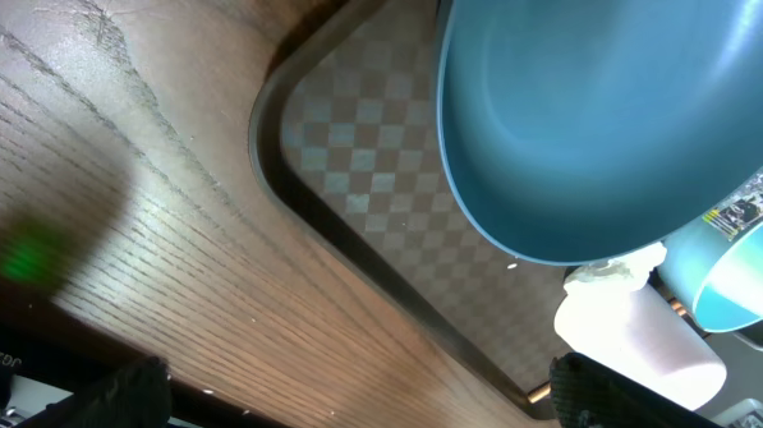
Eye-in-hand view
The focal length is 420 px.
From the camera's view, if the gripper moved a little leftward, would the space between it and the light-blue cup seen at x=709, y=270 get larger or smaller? larger
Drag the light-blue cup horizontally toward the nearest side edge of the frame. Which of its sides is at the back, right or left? left
